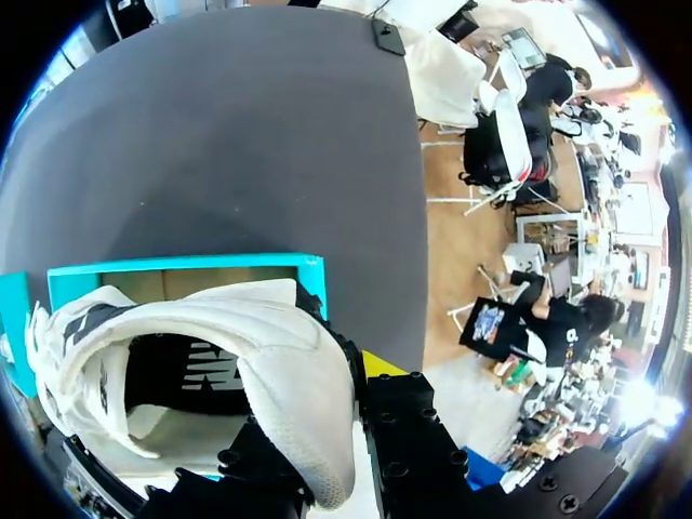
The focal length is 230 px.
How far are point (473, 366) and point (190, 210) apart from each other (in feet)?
6.943

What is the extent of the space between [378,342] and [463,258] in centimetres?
134.1

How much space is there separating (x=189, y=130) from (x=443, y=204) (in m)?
1.455

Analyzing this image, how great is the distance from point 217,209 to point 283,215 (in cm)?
10.1

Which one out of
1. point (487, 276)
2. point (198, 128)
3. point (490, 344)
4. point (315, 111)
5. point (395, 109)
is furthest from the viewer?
point (487, 276)

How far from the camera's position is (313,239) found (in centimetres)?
33.9

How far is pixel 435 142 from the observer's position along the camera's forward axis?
1330 mm

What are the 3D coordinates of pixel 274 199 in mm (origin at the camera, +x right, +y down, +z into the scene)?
(-103, -96, 316)

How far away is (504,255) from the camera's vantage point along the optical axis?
5.249 feet

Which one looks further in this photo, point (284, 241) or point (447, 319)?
point (447, 319)

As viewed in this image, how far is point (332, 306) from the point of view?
355 mm

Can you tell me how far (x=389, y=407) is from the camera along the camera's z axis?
7.1 cm

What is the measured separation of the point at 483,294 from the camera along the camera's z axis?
1.567 metres

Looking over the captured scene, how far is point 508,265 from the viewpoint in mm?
1589

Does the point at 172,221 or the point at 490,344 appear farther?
the point at 490,344

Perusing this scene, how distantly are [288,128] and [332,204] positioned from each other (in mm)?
150

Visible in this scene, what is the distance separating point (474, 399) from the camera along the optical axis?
1.688 meters

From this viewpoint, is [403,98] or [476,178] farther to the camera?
[476,178]

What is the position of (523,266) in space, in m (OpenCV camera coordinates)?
(1.436, 0.012, 1.413)

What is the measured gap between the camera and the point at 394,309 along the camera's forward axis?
1.285ft

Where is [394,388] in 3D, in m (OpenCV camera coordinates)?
(0.020, 0.050, 0.081)

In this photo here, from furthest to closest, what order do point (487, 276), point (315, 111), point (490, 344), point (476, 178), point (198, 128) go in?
point (487, 276)
point (490, 344)
point (476, 178)
point (315, 111)
point (198, 128)

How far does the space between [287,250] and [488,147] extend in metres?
0.971
